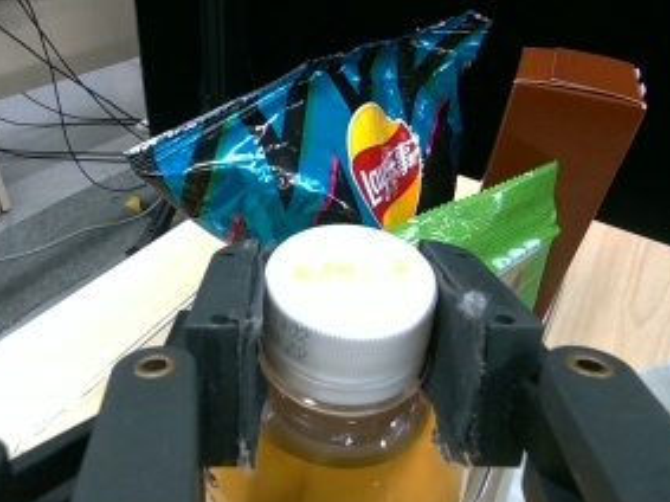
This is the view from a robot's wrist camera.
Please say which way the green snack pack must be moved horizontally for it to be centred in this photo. Left.
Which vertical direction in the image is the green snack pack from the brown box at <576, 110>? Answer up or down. Down.
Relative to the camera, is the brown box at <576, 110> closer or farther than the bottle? Farther.
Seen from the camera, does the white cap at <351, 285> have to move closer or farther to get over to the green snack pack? Farther.
